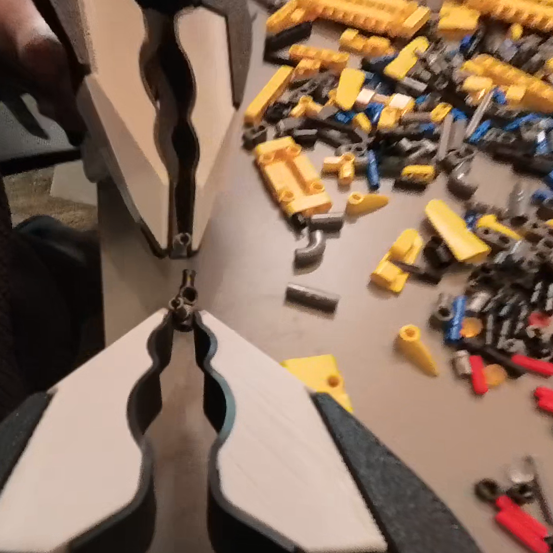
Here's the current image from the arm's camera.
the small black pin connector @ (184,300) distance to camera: 149mm
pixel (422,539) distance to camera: 65mm
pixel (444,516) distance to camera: 70mm
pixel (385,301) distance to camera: 208mm
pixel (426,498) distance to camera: 73mm
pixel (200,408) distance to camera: 166mm
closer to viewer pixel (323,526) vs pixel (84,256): pixel (323,526)
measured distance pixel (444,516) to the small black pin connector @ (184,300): 104mm
